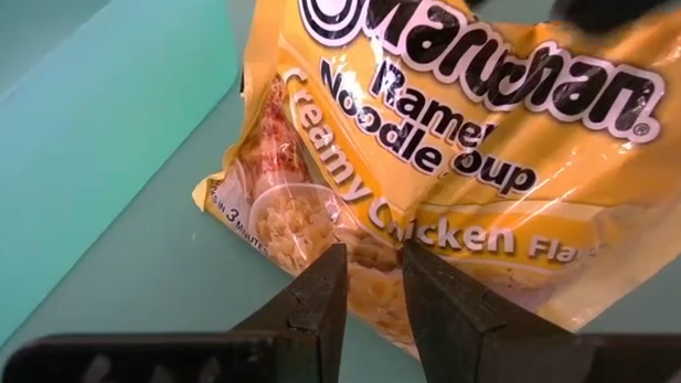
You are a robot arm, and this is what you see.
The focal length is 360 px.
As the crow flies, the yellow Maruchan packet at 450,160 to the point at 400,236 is 2.5 cm.
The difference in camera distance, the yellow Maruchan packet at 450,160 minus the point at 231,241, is -4.1 cm.
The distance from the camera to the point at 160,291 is 12.6 cm.
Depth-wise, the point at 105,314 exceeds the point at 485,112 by 3.7 cm.
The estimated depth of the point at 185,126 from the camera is 14.4 cm.
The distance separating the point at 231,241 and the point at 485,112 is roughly 9.5 cm.
